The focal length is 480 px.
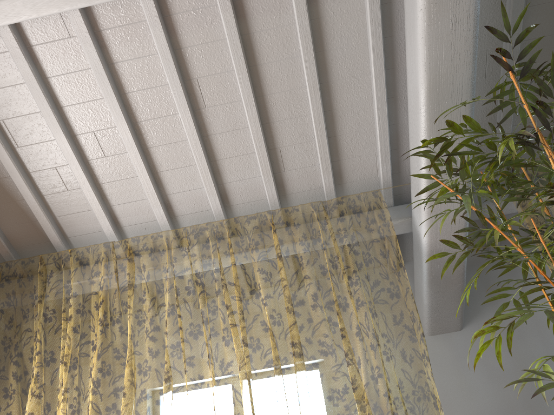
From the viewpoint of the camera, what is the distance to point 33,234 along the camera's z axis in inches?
147

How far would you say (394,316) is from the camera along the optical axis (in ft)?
32.5

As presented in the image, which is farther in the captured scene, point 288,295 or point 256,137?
point 288,295

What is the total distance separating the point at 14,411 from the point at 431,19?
1289cm

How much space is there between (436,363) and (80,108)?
3.20m

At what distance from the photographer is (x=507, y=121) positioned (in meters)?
3.33

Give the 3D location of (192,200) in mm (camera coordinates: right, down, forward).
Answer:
(-641, -55, 3630)

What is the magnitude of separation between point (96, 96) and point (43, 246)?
141 cm

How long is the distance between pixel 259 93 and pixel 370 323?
7.70 m

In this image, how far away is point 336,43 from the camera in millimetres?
3006

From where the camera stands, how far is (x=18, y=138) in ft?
10.7

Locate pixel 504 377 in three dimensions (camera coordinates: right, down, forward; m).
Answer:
(1.72, 1.29, 3.62)

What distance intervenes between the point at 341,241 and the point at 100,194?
24.7ft

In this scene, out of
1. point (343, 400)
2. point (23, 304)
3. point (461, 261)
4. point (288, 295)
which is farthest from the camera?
point (288, 295)

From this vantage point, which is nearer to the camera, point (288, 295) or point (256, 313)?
point (256, 313)

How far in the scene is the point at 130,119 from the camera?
3.22 metres

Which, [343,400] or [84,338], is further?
[84,338]

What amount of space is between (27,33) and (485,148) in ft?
10.3

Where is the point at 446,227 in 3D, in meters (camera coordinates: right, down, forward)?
(1.12, 0.13, 3.18)

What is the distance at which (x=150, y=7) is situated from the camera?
9.05 feet

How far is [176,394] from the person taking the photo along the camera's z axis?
11278 millimetres

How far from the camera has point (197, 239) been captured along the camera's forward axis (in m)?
12.0

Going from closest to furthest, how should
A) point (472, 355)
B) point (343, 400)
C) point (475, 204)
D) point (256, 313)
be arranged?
point (475, 204) → point (472, 355) → point (343, 400) → point (256, 313)
